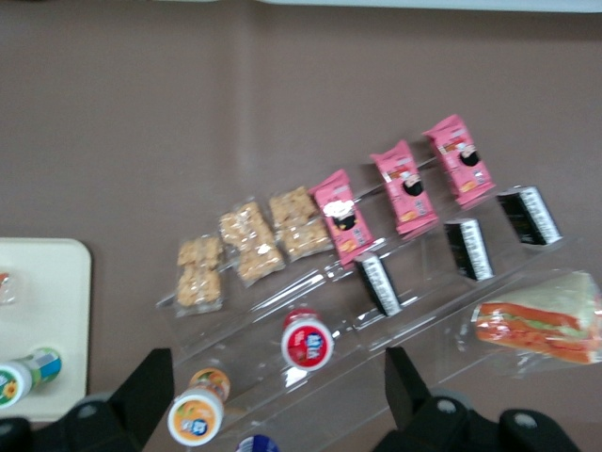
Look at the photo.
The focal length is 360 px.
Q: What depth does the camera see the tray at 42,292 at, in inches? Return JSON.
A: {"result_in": 21.4}
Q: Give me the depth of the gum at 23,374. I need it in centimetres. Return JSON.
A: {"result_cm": 46.7}
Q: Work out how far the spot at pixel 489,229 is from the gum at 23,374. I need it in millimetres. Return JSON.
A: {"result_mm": 695}
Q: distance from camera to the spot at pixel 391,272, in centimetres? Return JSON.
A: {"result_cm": 56.8}
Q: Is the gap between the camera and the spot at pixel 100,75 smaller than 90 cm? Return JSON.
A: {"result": true}
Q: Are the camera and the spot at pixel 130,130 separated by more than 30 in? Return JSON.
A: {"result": false}
